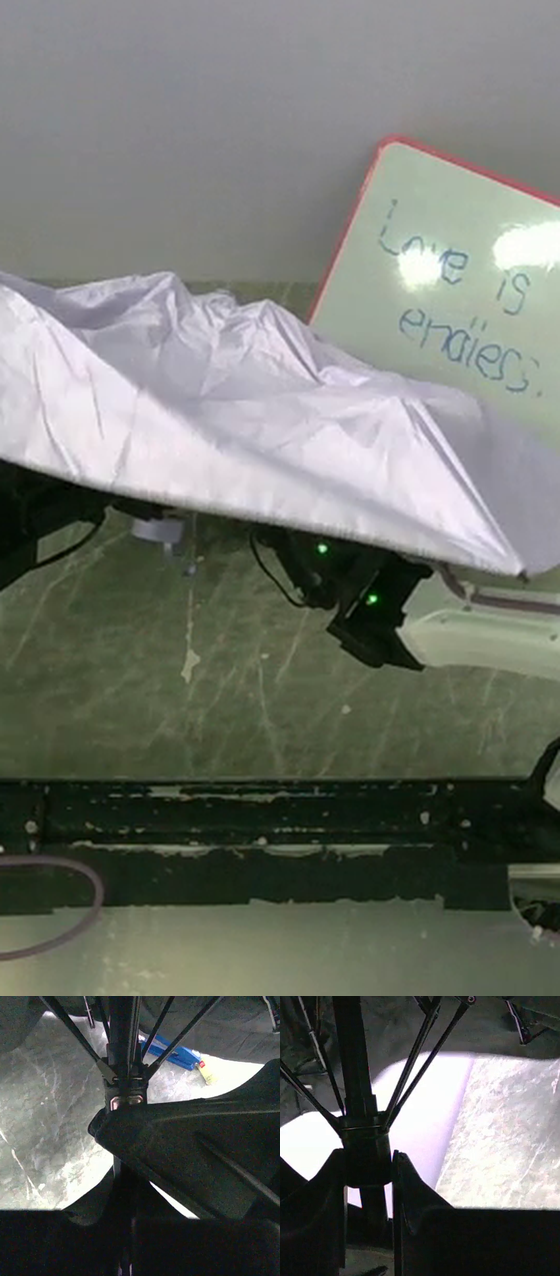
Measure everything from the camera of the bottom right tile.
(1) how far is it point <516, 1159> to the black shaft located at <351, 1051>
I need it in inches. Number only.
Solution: 17.4
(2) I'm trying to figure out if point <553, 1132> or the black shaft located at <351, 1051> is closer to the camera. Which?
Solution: black shaft located at <351, 1051>
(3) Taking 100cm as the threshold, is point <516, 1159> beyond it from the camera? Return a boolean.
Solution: False
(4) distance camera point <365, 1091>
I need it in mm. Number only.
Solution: 127
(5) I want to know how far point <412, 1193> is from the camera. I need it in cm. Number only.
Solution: 9.7
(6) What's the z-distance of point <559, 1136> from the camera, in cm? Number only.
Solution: 46.8
